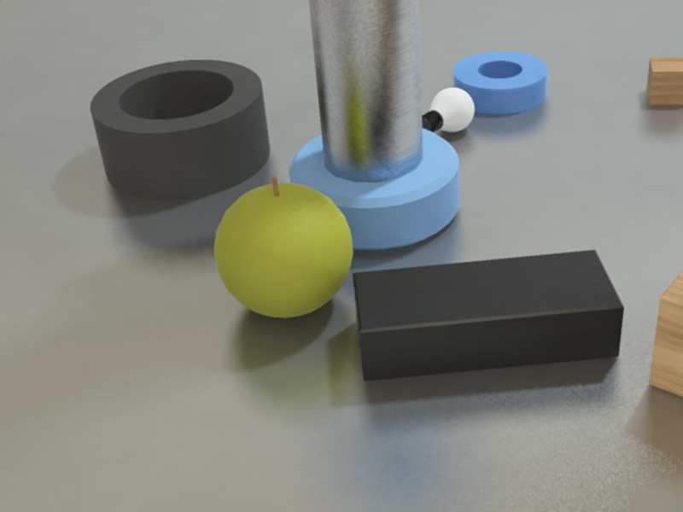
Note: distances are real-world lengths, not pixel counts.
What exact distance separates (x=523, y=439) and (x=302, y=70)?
0.43 meters

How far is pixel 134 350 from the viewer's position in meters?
0.50

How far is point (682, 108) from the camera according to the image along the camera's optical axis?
26.62 inches

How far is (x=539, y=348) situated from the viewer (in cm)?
46.1

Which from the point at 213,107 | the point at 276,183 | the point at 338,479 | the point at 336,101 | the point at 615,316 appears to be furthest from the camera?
the point at 213,107

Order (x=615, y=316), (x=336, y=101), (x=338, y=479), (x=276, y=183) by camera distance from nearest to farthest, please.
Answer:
1. (x=338, y=479)
2. (x=615, y=316)
3. (x=276, y=183)
4. (x=336, y=101)

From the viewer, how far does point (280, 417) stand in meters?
0.45

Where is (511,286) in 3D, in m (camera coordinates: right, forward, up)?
(0.081, 0.468, -0.014)

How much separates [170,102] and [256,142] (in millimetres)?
88

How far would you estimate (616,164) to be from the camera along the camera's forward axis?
620 millimetres

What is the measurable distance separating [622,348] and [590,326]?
2.9 centimetres

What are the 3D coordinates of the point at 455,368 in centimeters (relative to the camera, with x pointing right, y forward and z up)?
(5.4, 46.4, -5.3)

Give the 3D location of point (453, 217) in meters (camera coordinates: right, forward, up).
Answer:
(0.066, 0.575, 0.023)

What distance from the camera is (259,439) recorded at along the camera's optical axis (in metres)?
0.44

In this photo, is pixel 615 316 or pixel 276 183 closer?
pixel 615 316

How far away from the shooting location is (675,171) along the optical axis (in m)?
0.61

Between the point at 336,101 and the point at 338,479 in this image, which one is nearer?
the point at 338,479

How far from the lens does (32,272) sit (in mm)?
567

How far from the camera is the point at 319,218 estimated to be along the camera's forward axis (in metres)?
0.48

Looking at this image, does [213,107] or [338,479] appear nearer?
[338,479]

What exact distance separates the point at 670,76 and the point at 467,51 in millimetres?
175

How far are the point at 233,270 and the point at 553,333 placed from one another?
0.515 feet

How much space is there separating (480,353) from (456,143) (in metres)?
0.23
